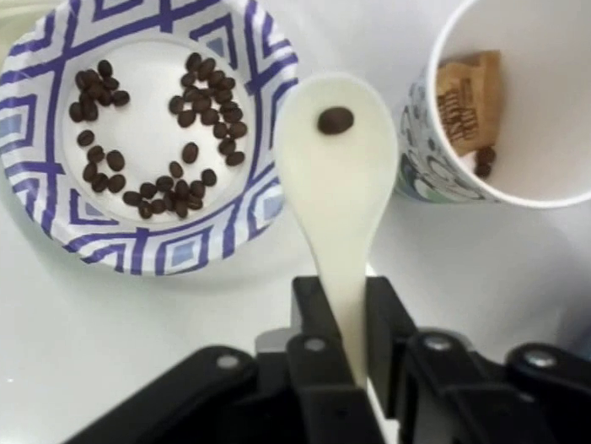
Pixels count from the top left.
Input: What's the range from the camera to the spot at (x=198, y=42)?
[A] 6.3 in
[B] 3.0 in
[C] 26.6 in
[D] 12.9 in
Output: D
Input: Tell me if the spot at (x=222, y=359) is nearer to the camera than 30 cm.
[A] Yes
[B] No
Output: A
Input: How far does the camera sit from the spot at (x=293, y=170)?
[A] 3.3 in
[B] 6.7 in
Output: B
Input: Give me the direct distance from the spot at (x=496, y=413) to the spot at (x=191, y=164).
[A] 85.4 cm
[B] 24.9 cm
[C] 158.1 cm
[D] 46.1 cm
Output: B
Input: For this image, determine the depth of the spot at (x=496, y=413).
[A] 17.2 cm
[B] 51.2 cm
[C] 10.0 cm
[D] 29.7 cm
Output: C
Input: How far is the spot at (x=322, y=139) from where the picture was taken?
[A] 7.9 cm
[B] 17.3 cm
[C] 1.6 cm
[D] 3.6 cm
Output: B
